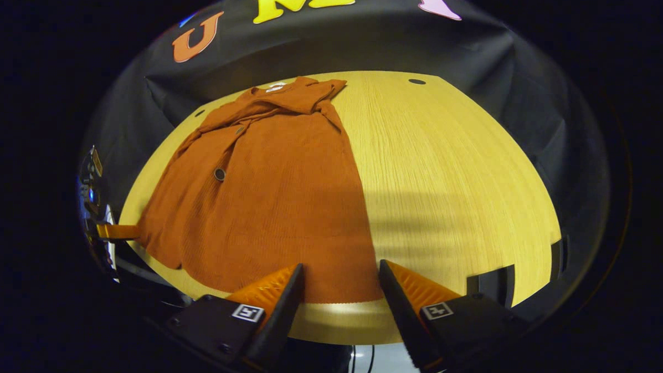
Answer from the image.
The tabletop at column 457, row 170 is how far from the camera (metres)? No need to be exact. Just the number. 0.18
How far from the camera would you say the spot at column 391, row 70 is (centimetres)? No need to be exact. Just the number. 49
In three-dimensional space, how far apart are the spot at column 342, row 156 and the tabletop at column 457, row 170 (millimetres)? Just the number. 146
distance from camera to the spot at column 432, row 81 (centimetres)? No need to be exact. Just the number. 40
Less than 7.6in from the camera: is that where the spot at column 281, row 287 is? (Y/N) Y
